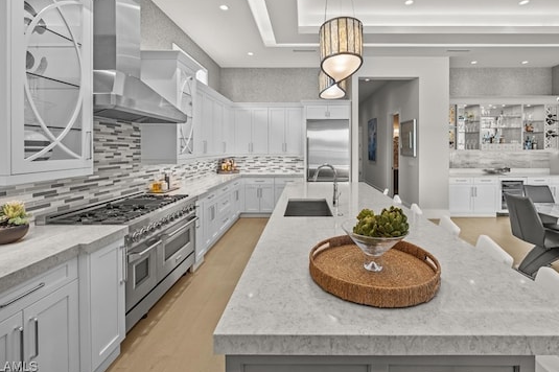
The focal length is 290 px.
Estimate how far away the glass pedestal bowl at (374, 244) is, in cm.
110.8
